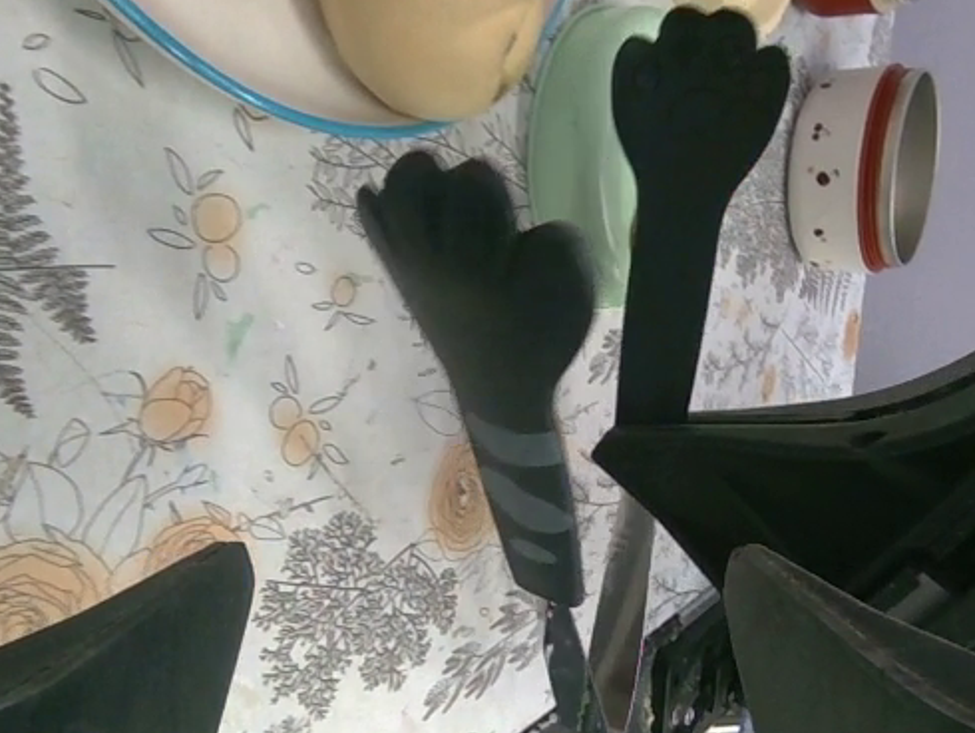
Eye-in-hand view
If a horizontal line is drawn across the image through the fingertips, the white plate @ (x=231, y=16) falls above it.
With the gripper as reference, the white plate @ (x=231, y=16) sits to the left.
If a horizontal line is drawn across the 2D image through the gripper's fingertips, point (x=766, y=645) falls below it.
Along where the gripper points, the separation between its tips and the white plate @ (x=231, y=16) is 10cm.
